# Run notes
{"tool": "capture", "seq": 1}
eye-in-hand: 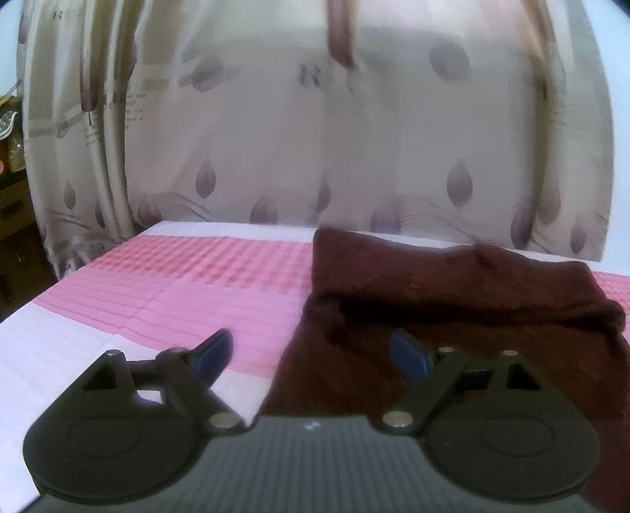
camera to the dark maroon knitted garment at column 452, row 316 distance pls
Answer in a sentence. Measured from the camera, the dark maroon knitted garment at column 452, row 316 is 26.2 cm away.
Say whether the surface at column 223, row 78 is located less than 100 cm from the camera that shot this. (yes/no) Yes.
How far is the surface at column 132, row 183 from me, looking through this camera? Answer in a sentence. In camera coordinates, the surface at column 132, row 183 has a depth of 54.9 cm.
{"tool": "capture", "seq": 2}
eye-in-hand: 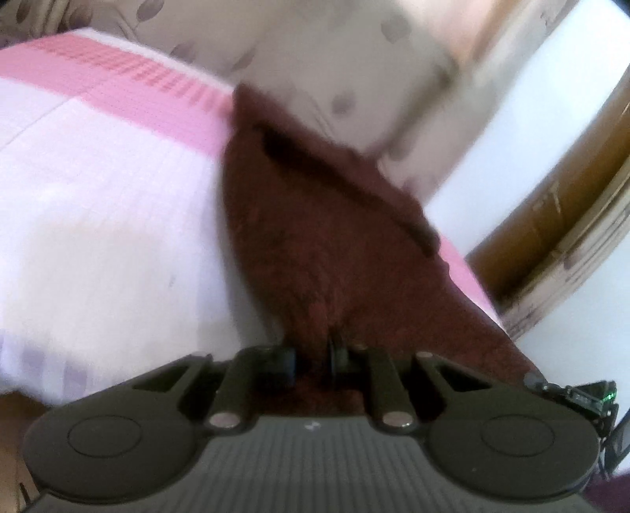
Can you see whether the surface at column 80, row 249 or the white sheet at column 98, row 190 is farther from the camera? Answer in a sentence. Measured from the camera, the farther of the surface at column 80, row 249 and the white sheet at column 98, row 190 is the white sheet at column 98, row 190.
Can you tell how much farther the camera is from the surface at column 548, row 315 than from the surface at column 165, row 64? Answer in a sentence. The depth offset of the surface at column 548, row 315 relative to the surface at column 165, row 64 is 92.8 cm.
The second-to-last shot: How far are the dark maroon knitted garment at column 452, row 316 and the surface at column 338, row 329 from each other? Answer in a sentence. Between the dark maroon knitted garment at column 452, row 316 and the surface at column 338, row 329, the distance is 11.4 cm.
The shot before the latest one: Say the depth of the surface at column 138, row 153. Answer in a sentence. The photo places the surface at column 138, row 153 at a depth of 51.8 cm.
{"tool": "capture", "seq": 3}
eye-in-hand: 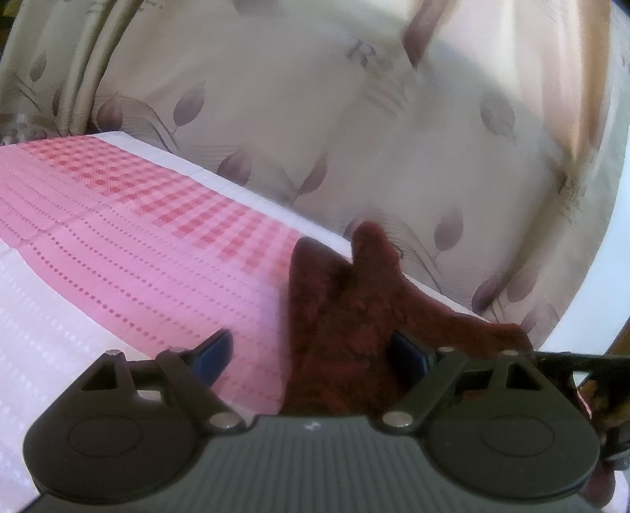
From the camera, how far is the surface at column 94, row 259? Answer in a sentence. The estimated depth of the surface at column 94, row 259 from the camera is 17.2 cm.
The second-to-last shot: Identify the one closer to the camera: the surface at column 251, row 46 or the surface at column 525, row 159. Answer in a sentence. Of the surface at column 251, row 46 and the surface at column 525, row 159, the camera is closer to the surface at column 251, row 46.
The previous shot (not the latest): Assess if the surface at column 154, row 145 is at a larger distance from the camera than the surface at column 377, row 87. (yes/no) No.
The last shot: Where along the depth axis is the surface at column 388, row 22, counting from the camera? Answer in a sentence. The depth of the surface at column 388, row 22 is 34.5 cm.
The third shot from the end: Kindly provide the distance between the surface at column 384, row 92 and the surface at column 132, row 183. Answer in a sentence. distance from the surface at column 384, row 92 to the surface at column 132, row 183 is roughly 54.7 cm
